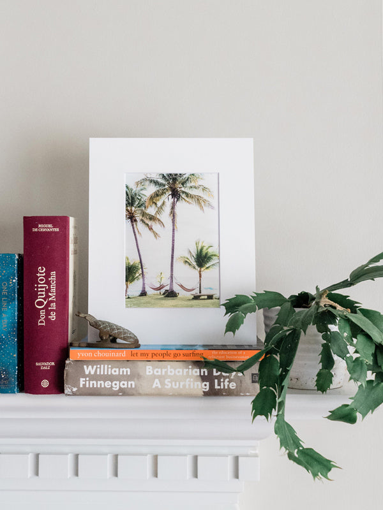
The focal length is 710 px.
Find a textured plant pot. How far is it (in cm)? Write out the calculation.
Pixel: (308, 357)
Edges: (263, 308), (335, 387)
Size in the image = √((335 - 263)² + (387 - 308)²) = 107 px
Physical size ≈ 12.3 cm
Depth = focal length × physical size / size in the image = 710 × 12.3 / 107 = 81.6 cm
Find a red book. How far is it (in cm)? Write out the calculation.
Pixel: (49, 300)
Edges: (45, 393), (52, 216)
Size in the image = √((52 - 45)² + (393 - 216)²) = 177 px
Physical size ≈ 20.4 cm
Depth = focal length × physical size / size in the image = 710 × 20.4 / 177 = 81.8 cm
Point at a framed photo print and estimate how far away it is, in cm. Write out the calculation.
Pixel: (170, 236)
Edges: (166, 138), (176, 343)
Size in the image = √((176 - 166)² + (343 - 138)²) = 205 px
Physical size ≈ 25.2 cm
Depth = focal length × physical size / size in the image = 710 × 25.2 / 205 = 87.3 cm
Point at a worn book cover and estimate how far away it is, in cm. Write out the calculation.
Pixel: (155, 378)
Edges: (65, 377), (256, 382)
Size in the image = √((256 - 65)² + (382 - 377)²) = 191 px
Physical size ≈ 21.6 cm
Depth = focal length × physical size / size in the image = 710 × 21.6 / 191 = 80.3 cm
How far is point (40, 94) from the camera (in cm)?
97.9
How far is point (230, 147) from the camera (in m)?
0.875
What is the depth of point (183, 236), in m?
0.883
